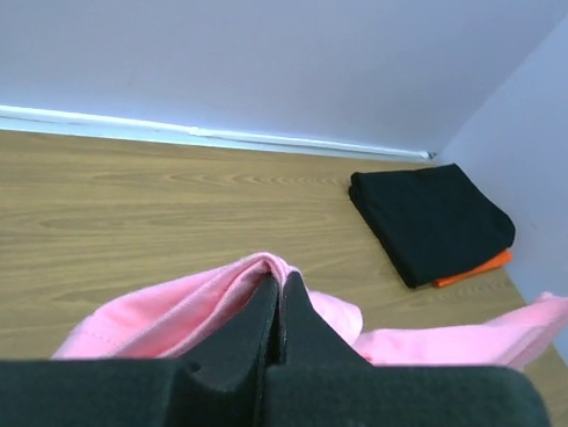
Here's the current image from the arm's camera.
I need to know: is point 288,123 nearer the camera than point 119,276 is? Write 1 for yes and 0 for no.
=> 0
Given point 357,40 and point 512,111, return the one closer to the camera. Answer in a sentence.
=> Weighing point 357,40 against point 512,111 for camera distance, the nearer is point 357,40.
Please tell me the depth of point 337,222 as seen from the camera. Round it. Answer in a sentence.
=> Point 337,222 appears at a camera distance of 71 cm.
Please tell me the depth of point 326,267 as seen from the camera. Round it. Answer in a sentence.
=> In this image, the depth of point 326,267 is roughly 64 cm.
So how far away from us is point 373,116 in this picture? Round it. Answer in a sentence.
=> The range from the camera to point 373,116 is 83 cm.
